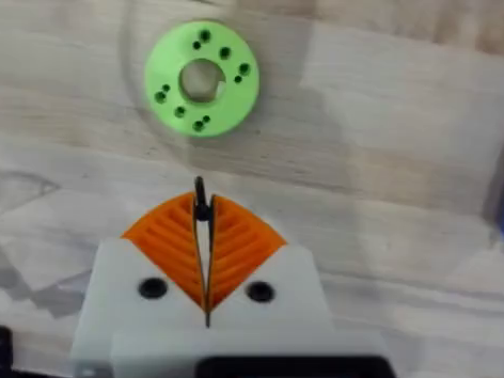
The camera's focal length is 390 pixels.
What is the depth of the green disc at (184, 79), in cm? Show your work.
Physical size: about 8.8 cm
Edges: (145, 79), (258, 79)
Size in pixels = 258 - 145 = 113 px
Depth = focal length * physical size / size in pixels = 390 * 8.8 / 113 = 30.4 cm
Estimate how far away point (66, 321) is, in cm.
44.9
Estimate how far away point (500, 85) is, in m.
0.316
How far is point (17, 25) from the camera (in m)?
0.309
